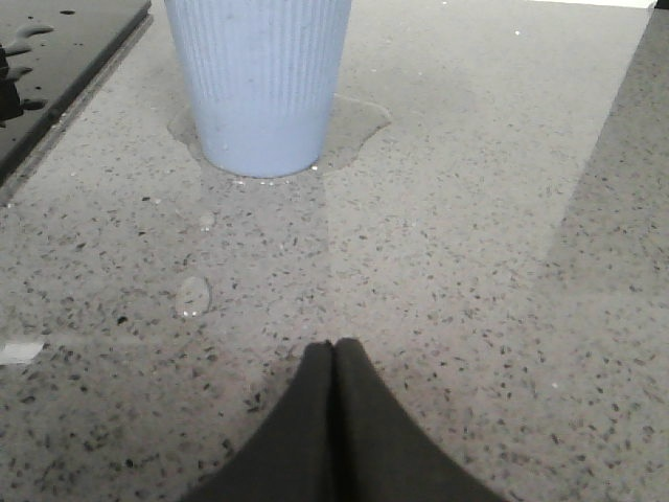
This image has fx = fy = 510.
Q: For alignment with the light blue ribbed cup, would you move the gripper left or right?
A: Left
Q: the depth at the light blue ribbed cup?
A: 0.183 m
